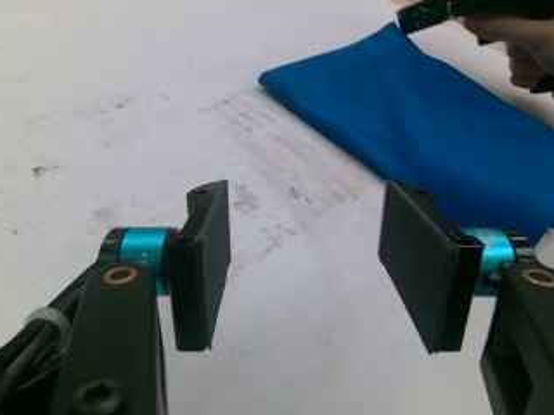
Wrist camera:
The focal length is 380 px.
<question>Which is nearest the camera out of the spot at pixel (281, 274) and the spot at pixel (362, 165)?</question>
<answer>spot at pixel (281, 274)</answer>
<question>Which is nearest the camera out of the cloth at (425, 130) and the spot at pixel (343, 31)?</question>
<answer>cloth at (425, 130)</answer>
<question>Which is nearest the camera out of the spot at pixel (553, 28) and the spot at pixel (108, 208)?</question>
<answer>spot at pixel (108, 208)</answer>
<question>Which is nearest the camera out of the spot at pixel (454, 144) and the spot at pixel (206, 147)?</question>
<answer>spot at pixel (206, 147)</answer>
<question>Find the real distance, not the image one, between the cloth at (425, 130) and the spot at pixel (206, 147). (in centimeters)</question>
<answer>17.1</answer>
